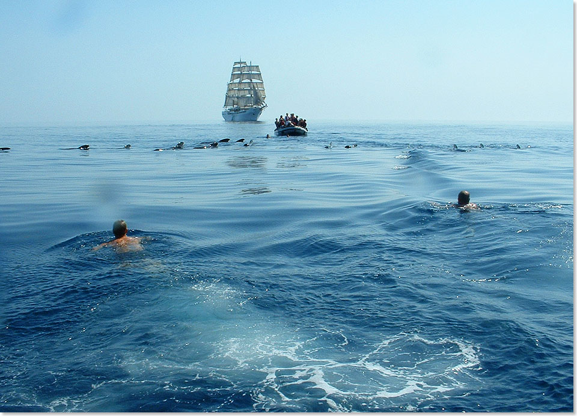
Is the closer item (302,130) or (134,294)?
(134,294)

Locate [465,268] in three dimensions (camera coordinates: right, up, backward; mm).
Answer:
(3766, -1285, -10992)

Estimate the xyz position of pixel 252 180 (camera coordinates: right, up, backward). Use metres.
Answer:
(-1.80, 1.38, -25.98)

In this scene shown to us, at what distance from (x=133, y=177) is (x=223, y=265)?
57.3 feet

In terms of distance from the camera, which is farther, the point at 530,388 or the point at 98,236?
the point at 98,236

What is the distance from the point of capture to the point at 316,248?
1280 centimetres

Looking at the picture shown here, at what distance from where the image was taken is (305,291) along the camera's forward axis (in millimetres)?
9797

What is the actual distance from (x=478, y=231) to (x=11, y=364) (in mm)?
11217

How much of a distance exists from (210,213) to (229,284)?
7.60m

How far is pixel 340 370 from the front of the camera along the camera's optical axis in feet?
22.7

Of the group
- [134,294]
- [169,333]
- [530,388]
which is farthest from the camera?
[134,294]

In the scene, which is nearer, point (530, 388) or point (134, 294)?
point (530, 388)

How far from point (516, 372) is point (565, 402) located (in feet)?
2.41

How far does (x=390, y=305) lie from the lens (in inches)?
356

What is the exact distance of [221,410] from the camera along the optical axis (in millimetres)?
6016

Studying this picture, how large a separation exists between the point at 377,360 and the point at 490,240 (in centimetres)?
701

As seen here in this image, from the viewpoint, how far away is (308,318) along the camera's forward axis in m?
8.62

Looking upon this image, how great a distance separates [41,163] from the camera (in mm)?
34938

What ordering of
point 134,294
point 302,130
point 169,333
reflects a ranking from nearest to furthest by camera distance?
point 169,333 < point 134,294 < point 302,130

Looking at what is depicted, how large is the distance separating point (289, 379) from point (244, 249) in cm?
629

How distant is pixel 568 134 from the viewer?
78.6 metres

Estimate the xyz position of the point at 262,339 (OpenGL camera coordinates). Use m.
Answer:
(-0.39, -2.00, -7.89)

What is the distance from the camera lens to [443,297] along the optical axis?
30.6 ft
